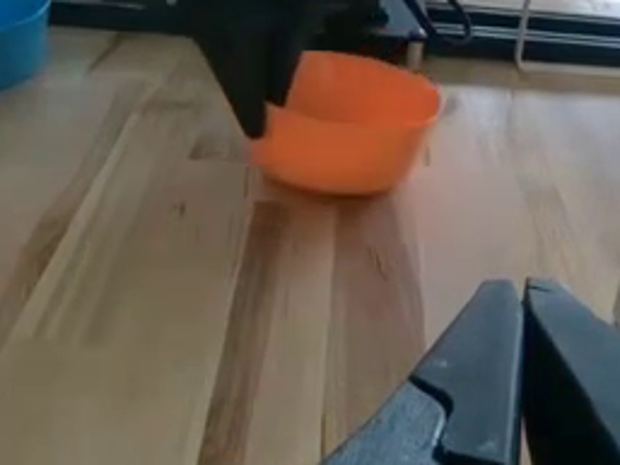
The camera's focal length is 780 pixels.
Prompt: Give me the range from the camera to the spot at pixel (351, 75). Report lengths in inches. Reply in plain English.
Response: From the lens, the spot at pixel (351, 75) is about 19.3 in away.

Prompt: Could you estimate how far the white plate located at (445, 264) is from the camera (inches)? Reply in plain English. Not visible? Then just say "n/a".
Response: n/a

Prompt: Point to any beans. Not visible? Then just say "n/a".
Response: n/a

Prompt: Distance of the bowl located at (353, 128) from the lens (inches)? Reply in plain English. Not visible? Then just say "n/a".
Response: The bowl located at (353, 128) is at a depth of 16.2 in.

